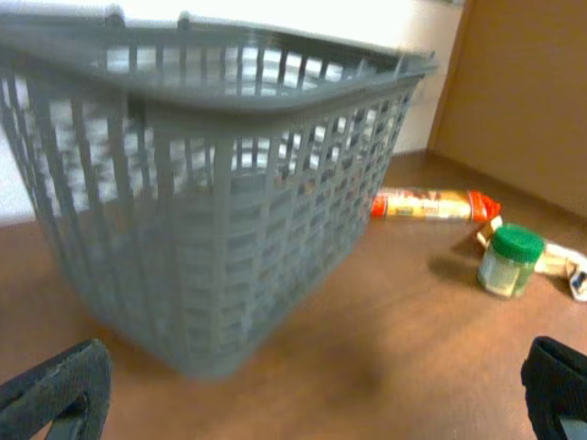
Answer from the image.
<question>I'd like the distance from the camera to point (327, 308). In centimeters, please.</question>
<answer>48.3 centimetres.</answer>
<question>Find the distance between point (12, 344) and the camera. In centimeters, please.</question>
<answer>Roughly 39.7 centimetres.</answer>
<question>Distance from camera: which is greater, point (56, 370) or point (59, 29)?</question>
<answer>I'd go with point (59, 29).</answer>
<question>Looking at this photo, is point (87, 175) or point (533, 141) farther from where the picture was taken?</question>
<answer>Point (533, 141) lies farther out.</answer>
<question>Does the gap between the lens and point (154, 128) exceed 10 centimetres?</question>
<answer>Yes</answer>
<question>distance from point (56, 370) to point (154, 128), in centimeters?</question>
<answer>Roughly 15.8 centimetres in a straight line.</answer>
